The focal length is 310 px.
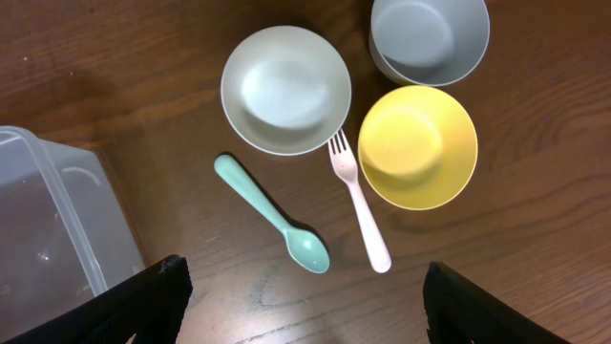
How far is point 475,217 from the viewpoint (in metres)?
0.345

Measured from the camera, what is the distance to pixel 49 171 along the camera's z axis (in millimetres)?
227

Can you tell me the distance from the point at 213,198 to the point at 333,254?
14.1 cm

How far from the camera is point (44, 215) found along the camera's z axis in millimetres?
309

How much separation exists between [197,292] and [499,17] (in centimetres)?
45.2

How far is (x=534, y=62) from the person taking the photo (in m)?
0.354

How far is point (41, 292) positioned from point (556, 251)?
0.556 meters

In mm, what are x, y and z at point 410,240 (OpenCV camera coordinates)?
(118, 76, 339)

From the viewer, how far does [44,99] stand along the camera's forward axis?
311mm

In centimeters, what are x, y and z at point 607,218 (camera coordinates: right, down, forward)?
(35.5, 5.5, 35.8)

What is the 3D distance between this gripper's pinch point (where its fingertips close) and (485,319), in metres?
0.049

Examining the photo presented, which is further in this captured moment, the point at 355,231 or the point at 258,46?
the point at 355,231

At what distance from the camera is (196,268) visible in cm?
32.1

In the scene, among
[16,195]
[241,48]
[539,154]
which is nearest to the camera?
[241,48]

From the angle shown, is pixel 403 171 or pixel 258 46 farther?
pixel 403 171

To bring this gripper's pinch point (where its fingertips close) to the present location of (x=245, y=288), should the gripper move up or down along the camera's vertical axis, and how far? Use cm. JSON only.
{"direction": "down", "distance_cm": 8.8}

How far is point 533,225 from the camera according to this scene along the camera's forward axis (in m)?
0.350

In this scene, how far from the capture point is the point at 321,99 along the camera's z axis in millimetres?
328

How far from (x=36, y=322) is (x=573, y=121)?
61.8 cm

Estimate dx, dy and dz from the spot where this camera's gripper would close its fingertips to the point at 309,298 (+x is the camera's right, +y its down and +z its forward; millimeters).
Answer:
(8, 101, 235)

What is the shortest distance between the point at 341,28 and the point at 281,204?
20.2 centimetres

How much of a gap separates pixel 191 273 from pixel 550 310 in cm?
40.3

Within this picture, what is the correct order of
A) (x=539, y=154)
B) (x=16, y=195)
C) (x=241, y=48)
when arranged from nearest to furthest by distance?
(x=241, y=48), (x=16, y=195), (x=539, y=154)

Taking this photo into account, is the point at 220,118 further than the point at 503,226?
No

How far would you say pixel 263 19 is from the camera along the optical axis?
0.330m

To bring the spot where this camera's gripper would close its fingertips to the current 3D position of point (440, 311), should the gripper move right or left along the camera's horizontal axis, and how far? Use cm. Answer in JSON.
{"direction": "right", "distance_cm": 3.8}

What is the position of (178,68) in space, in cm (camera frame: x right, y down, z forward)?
(-13.0, -10.7, 32.3)
